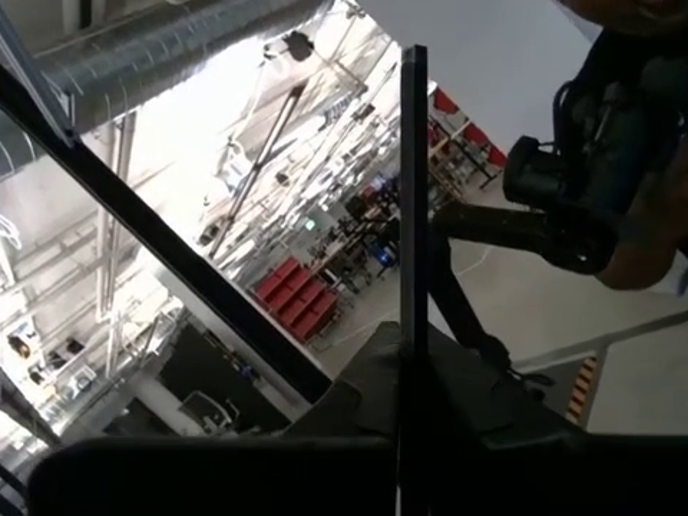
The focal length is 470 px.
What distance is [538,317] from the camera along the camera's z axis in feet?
9.324

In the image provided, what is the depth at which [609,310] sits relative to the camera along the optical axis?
2.305 m

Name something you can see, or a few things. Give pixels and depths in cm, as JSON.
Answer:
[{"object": "thin dark shaft", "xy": [410, 215], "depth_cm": 9.2}]

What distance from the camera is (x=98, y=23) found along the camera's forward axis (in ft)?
8.834

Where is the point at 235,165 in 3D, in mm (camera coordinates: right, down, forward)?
(-1100, -944, 4817)

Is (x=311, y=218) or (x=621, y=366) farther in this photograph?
(x=311, y=218)

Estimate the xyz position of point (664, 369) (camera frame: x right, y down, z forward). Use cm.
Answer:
(124.3, 43.1, 172.3)

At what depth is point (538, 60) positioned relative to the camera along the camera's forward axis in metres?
2.876

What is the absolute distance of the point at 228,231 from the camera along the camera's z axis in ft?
16.158

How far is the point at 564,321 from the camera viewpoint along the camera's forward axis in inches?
100.99

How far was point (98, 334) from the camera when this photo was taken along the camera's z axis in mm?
4515

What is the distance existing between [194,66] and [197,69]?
4.8cm

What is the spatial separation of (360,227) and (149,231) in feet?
15.361

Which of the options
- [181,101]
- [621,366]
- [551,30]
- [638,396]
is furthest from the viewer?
[181,101]

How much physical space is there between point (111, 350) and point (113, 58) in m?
2.955

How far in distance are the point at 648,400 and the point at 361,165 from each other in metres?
4.003

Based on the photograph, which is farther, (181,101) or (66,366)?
(66,366)

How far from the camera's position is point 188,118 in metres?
3.960
